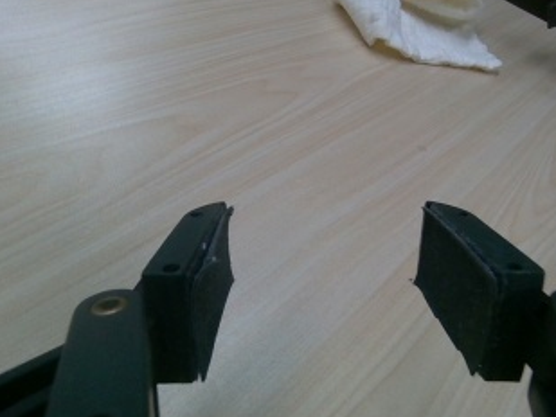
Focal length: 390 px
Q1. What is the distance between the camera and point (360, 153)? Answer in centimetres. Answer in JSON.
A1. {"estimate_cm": 24.3}

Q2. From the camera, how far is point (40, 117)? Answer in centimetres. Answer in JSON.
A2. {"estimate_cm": 21.2}

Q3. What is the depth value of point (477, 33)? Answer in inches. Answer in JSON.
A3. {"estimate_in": 15.8}

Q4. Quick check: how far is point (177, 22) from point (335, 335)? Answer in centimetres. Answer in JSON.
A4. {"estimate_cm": 25.9}

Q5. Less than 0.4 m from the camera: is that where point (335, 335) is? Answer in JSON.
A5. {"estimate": true}

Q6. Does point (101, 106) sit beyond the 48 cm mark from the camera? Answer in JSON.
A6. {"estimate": false}

